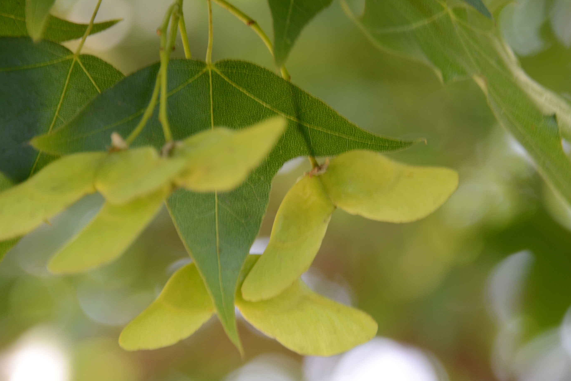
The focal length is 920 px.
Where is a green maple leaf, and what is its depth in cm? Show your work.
Location: (205, 109)
Endpoints: (40, 137), (408, 143)
Size in pixels = sqrt((408 - 40)^2 + (143 - 137)^2) = 368 px
Physical size ≈ 6.8 cm
Depth = focal length * physical size / size in pixels = 920 * 6.8 / 368 = 17.0 cm
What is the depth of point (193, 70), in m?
0.174
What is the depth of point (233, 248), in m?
0.165
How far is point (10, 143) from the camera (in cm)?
16.3
